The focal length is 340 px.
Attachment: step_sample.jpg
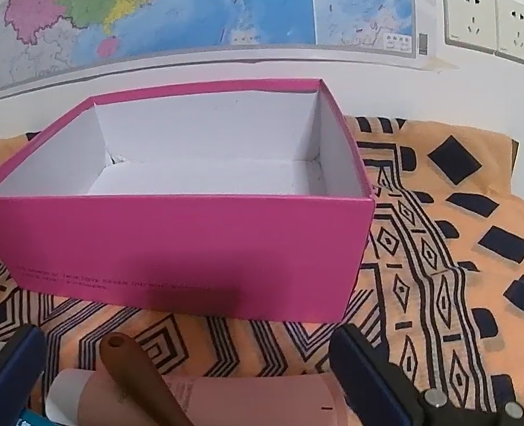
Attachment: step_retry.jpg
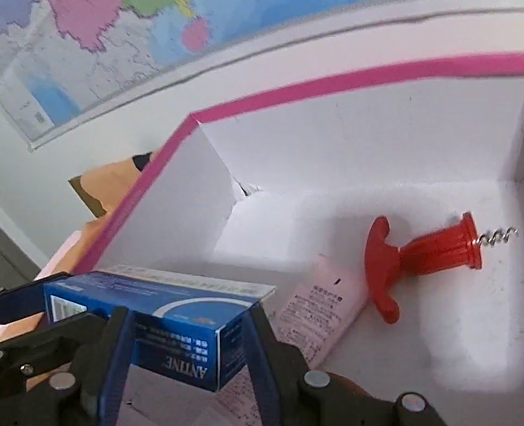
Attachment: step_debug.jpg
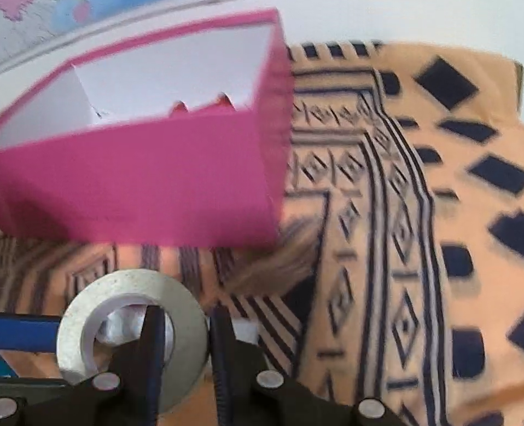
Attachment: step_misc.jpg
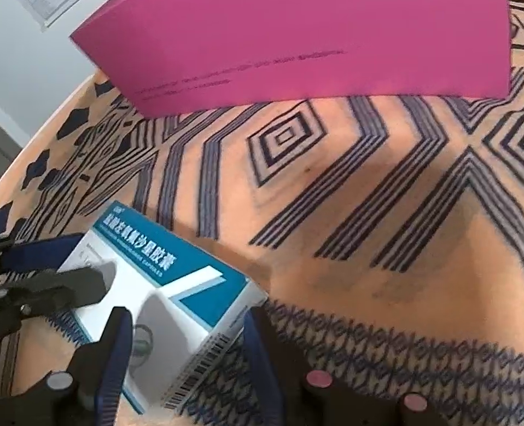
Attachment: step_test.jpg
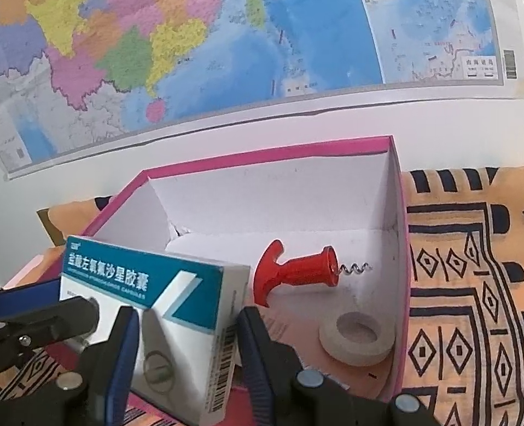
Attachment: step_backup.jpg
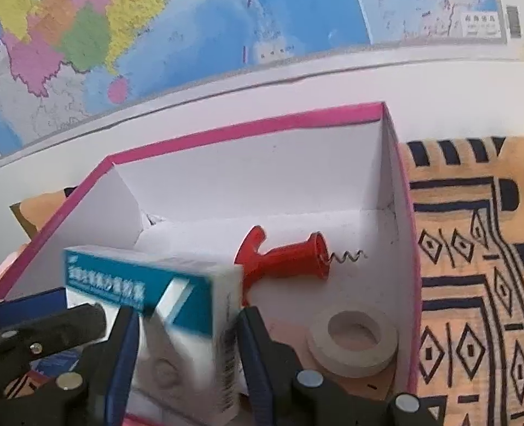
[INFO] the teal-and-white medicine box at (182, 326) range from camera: 116 mm
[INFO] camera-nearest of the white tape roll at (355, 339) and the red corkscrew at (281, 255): the white tape roll
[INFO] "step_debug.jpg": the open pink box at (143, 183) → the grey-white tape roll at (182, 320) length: 110 mm
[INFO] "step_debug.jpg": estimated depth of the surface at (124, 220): 225 mm
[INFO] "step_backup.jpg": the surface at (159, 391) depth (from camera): 119 mm
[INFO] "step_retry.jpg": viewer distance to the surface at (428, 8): 192 mm
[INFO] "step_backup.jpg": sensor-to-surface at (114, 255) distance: 143 mm
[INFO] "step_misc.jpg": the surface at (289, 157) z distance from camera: 177 mm
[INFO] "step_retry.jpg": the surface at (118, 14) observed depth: 286 mm
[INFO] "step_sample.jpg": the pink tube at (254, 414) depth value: 152 mm
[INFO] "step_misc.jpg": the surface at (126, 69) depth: 229 mm
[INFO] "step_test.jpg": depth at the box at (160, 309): 122 mm
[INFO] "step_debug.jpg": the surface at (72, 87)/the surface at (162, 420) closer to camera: the surface at (162, 420)
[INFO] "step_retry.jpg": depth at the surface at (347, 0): 214 mm
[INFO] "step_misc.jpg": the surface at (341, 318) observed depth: 115 mm
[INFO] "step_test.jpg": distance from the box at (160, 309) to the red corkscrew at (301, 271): 197 mm
